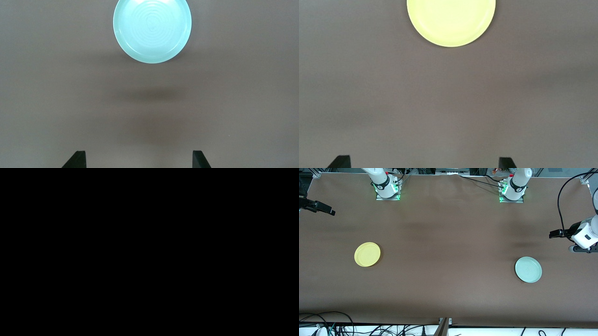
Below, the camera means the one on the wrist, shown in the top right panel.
Depth reading at the yellow plate at column 451, row 0? [cm] Just the number. -> 53
To center the gripper on the yellow plate at column 451, row 0, go left or right? -> right
Homework: in the wrist camera image, how far above or below the gripper axis is the yellow plate at column 451, row 0? [cm] -> up 17
